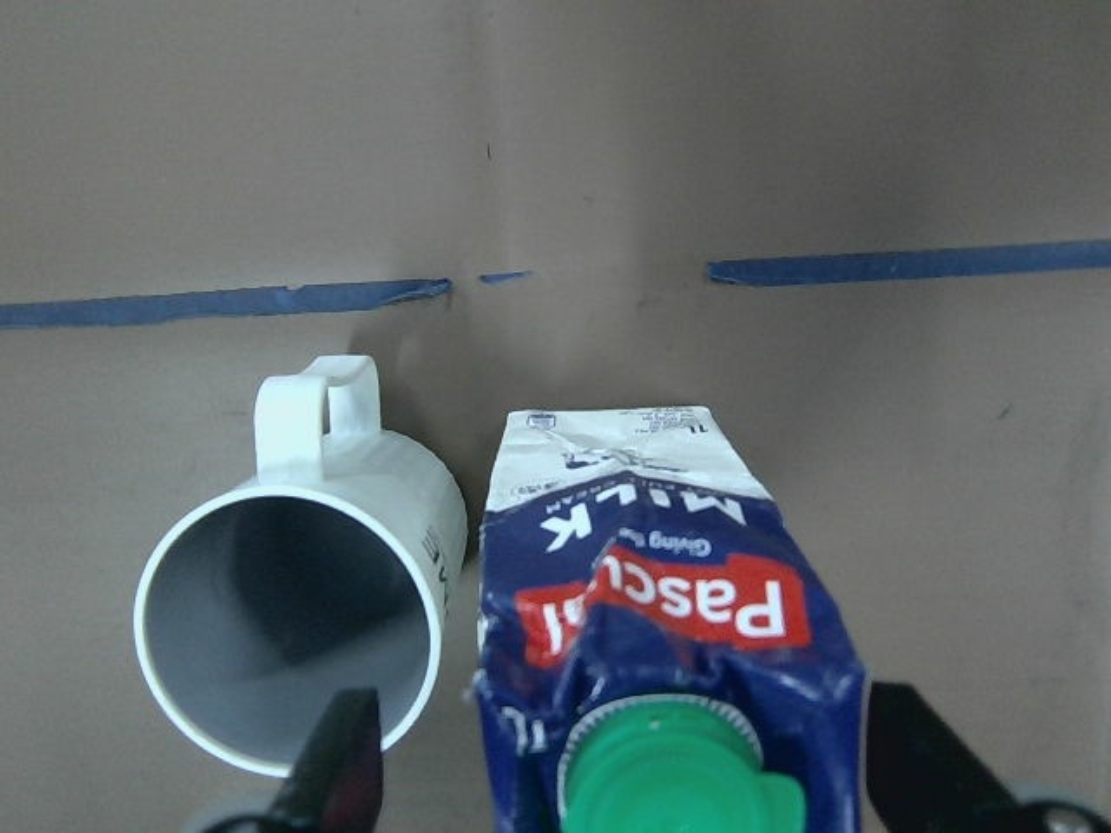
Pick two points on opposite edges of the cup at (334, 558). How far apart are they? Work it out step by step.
True size ≈ 11.6 cm
Opposite edges: (209, 750), (412, 441)
Size in pixels = √((412 − 209)² + (750 − 441)²) = 370 px
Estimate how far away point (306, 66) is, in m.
0.27
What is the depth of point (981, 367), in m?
0.30
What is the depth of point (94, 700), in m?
0.32
